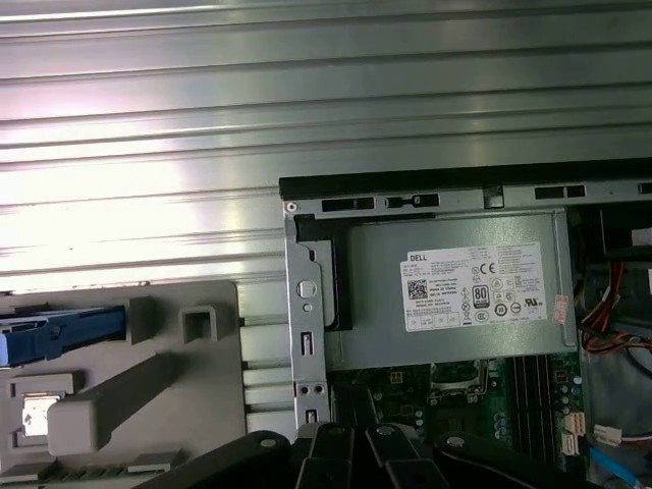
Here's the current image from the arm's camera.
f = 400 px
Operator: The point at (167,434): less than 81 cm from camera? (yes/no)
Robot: Yes
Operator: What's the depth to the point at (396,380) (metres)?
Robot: 0.344 m
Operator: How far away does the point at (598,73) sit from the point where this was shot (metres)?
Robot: 0.388 m
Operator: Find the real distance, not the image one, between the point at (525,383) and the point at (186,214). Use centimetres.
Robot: 34.0 cm
